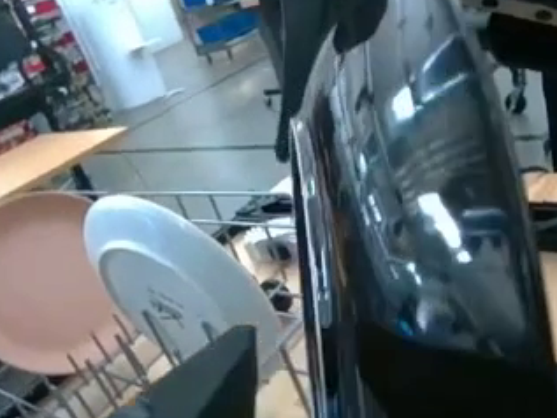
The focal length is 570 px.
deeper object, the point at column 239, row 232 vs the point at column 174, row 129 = point at column 174, row 129
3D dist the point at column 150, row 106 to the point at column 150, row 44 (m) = 0.56
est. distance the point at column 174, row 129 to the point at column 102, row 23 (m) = 1.16
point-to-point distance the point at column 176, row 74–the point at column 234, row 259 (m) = 5.40
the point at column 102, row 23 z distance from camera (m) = 5.25
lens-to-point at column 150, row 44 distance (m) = 5.44
